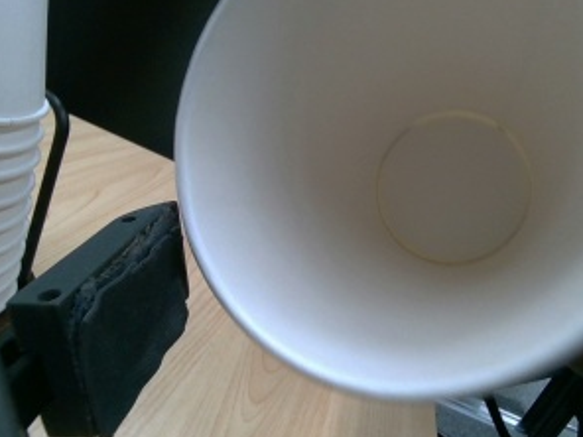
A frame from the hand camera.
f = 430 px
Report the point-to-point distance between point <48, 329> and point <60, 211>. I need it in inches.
13.8
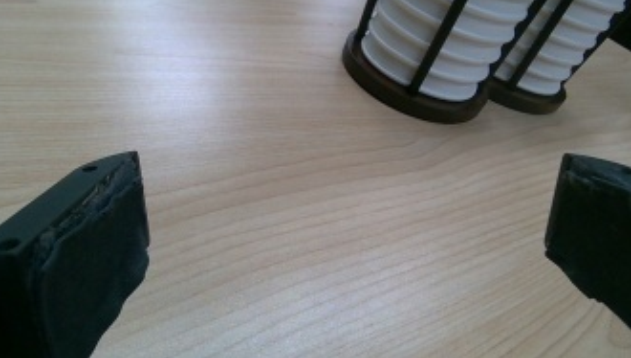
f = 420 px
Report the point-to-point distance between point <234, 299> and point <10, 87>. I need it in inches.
5.6
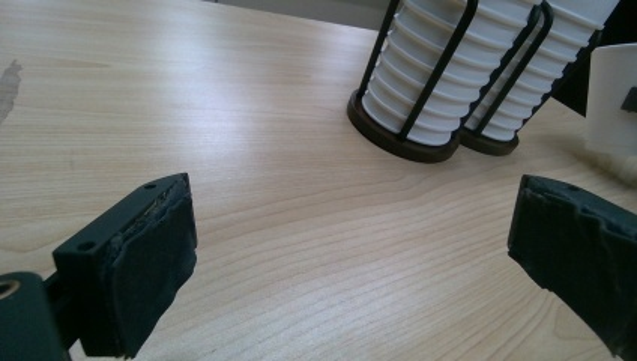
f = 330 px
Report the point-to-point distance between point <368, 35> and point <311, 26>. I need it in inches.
4.1
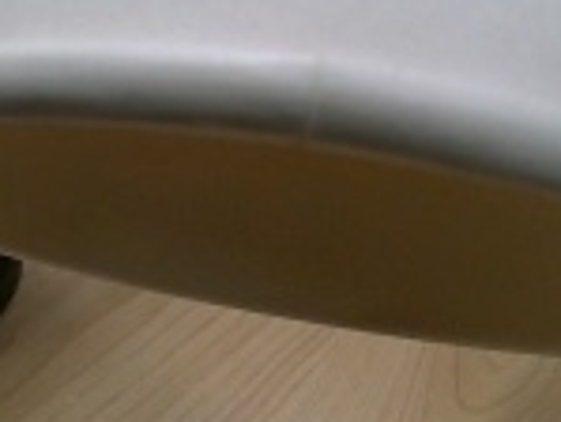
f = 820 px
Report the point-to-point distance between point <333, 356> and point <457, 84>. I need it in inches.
8.6
